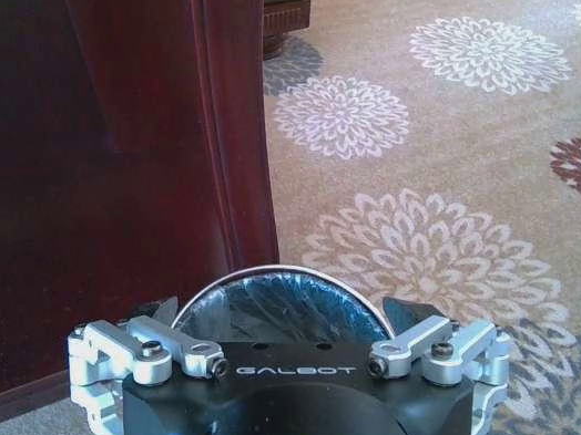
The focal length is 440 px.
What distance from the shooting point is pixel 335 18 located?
140.2 centimetres

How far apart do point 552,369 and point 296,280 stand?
472 mm

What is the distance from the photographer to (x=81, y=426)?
569 mm

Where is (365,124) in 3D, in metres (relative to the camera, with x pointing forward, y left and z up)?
(1.033, -0.176, 0.221)

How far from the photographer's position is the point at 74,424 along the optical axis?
57.2 cm

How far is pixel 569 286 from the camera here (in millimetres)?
768

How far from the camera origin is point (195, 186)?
0.77m

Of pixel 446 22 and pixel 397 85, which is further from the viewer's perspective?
pixel 446 22

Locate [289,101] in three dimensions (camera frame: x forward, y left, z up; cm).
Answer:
(108.6, 0.2, 29.3)

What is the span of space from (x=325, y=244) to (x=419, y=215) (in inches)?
7.88

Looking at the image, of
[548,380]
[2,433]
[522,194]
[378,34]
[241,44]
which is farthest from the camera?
[378,34]

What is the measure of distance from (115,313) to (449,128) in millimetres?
830

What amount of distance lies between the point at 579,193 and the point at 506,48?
1.941ft

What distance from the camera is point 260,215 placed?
54.5 centimetres

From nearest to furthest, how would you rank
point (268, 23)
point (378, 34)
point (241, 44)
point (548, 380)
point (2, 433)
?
point (241, 44) → point (2, 433) → point (548, 380) → point (268, 23) → point (378, 34)

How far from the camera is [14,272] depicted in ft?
2.08

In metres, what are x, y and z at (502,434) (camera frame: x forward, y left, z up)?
(0.610, -0.285, -0.293)

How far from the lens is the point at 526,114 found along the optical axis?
1.08m

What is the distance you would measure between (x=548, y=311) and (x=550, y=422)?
0.18 metres

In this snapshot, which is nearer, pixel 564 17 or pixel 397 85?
pixel 397 85

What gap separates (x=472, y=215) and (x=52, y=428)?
789 mm

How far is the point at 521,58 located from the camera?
4.134ft

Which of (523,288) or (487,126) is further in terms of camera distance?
(487,126)
